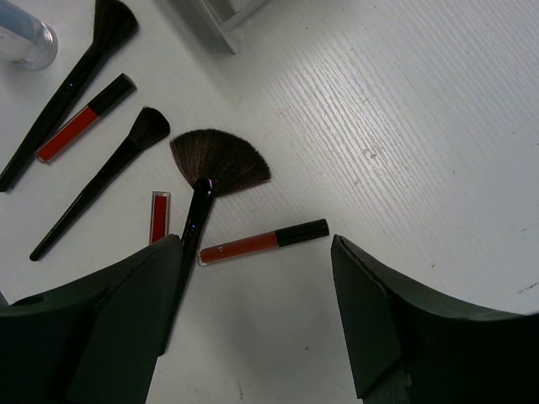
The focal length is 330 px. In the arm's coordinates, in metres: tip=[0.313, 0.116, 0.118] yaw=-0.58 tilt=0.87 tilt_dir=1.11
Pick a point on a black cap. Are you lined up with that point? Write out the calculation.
Black cap: pixel (313, 231)
Spot straight below the gripper: (280, 225)
Error right in the image: about 0.025 m
Error up in the image: about -0.002 m
Image right, in the arm's axes = (cos(yaw), sin(yaw)) = (cos(-0.58), sin(-0.58)) = (0.836, -0.548)
Image up, in the arm's axes = (-sin(yaw), cos(yaw)) = (0.548, 0.836)
Move = error right * image right + error up * image up = 0.025 * (0.836, -0.548) + (-0.002) * (0.548, 0.836) = (0.020, -0.015) m
New position = tip + move = (0.313, 0.116) + (0.020, -0.015) = (0.333, 0.101) m
Distance to move = sqrt(0.020^2 + (-0.015)^2) = 0.025 m
Lined up (within 0.02 m)? 0.025 >= 0.02, so no
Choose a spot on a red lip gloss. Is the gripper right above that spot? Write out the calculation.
Red lip gloss: pixel (122, 87)
Spot straight below the gripper: (280, 225)
Error right in the image: about -0.125 m
Error up in the image: about 0.107 m
Image right, in the arm's axes = (cos(yaw), sin(yaw)) = (cos(-0.58), sin(-0.58)) = (0.836, -0.548)
Image up, in the arm's axes = (-sin(yaw), cos(yaw)) = (0.548, 0.836)
Move = error right * image right + error up * image up = -0.125 * (0.836, -0.548) + 0.107 * (0.548, 0.836) = (-0.046, 0.158) m
New position = tip + move = (0.313, 0.116) + (-0.046, 0.158) = (0.267, 0.274) m
Distance to move = sqrt((-0.046)^2 + 0.158^2) = 0.165 m
Lined up (within 0.02 m)? 0.165 >= 0.02, so no
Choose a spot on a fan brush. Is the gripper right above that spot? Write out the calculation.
Fan brush: pixel (220, 164)
Spot straight below the gripper: (280, 225)
Error right in the image: about -0.046 m
Error up in the image: about 0.046 m
Image right, in the arm's axes = (cos(yaw), sin(yaw)) = (cos(-0.58), sin(-0.58)) = (0.836, -0.548)
Image up, in the arm's axes = (-sin(yaw), cos(yaw)) = (0.548, 0.836)
Move = error right * image right + error up * image up = -0.046 * (0.836, -0.548) + 0.046 * (0.548, 0.836) = (-0.013, 0.064) m
New position = tip + move = (0.313, 0.116) + (-0.013, 0.064) = (0.300, 0.180) m
Distance to move = sqrt((-0.013)^2 + 0.064^2) = 0.065 m
Lined up (within 0.02 m)? 0.065 >= 0.02, so no
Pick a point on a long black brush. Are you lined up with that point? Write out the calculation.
Long black brush: pixel (114, 21)
Spot straight below the gripper: (280, 225)
Error right in the image: about -0.130 m
Error up in the image: about 0.159 m
Image right, in the arm's axes = (cos(yaw), sin(yaw)) = (cos(-0.58), sin(-0.58)) = (0.836, -0.548)
Image up, in the arm's axes = (-sin(yaw), cos(yaw)) = (0.548, 0.836)
Move = error right * image right + error up * image up = -0.130 * (0.836, -0.548) + 0.159 * (0.548, 0.836) = (-0.022, 0.204) m
New position = tip + move = (0.313, 0.116) + (-0.022, 0.204) = (0.291, 0.320) m
Distance to move = sqrt((-0.022)^2 + 0.204^2) = 0.205 m
Lined up (within 0.02 m)? 0.205 >= 0.02, so no
